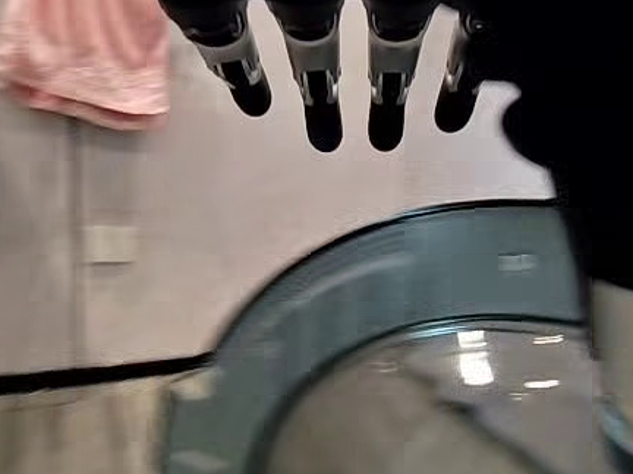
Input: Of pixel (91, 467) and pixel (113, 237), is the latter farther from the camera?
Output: yes
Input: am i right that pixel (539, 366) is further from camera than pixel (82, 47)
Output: no
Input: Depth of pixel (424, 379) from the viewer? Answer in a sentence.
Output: The depth is 0.179 m.
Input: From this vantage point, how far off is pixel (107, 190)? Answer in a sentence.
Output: It's about 0.897 m away.
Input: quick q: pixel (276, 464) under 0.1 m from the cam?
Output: no
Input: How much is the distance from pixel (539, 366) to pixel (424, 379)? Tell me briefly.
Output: Approximately 0.045 m.
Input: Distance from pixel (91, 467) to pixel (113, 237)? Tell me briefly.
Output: Best guess: 0.399 m.
